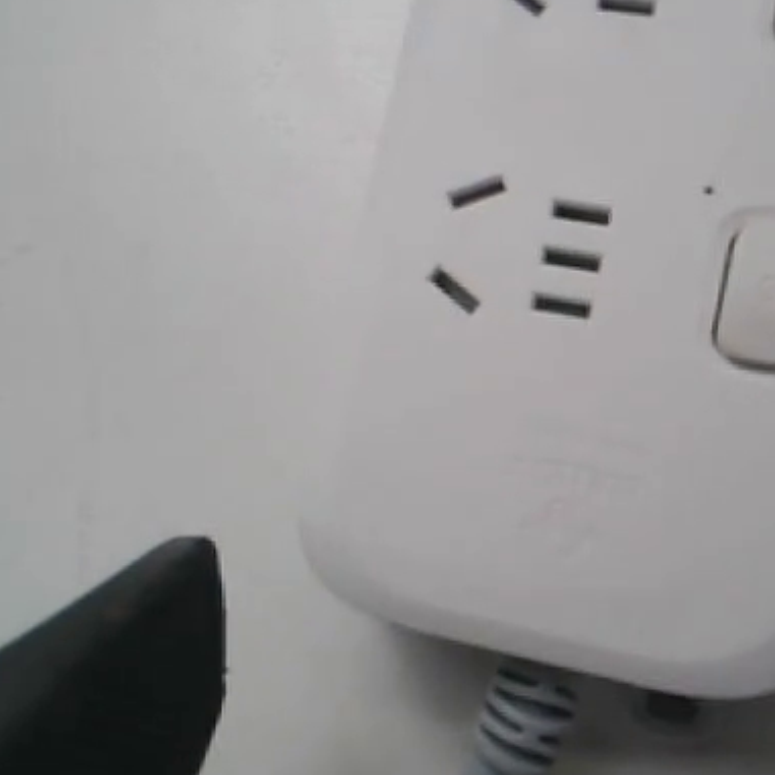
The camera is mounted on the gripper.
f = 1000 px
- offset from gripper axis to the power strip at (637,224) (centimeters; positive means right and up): 1.1, 4.7
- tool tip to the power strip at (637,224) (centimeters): 5.1
